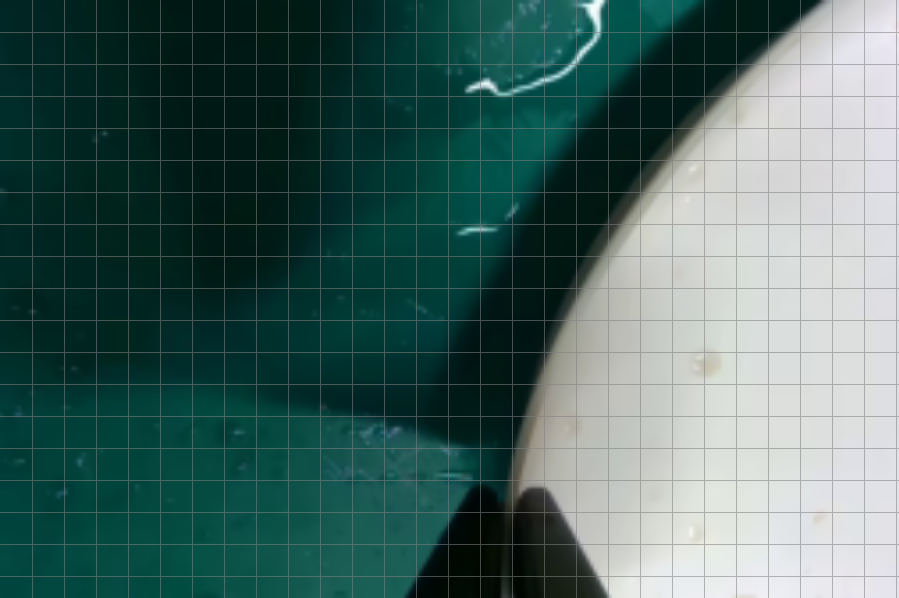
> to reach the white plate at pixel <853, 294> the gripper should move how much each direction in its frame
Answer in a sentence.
Go 6.0 cm right, 2.5 cm up and 2.6 cm forward.
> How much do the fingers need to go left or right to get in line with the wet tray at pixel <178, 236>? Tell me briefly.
Estimate: 4.4 cm left.
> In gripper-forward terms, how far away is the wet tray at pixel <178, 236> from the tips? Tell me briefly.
0.9 cm in the pointing direction.
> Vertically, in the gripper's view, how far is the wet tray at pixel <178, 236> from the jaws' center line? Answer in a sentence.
Nudge it 4.2 cm up.
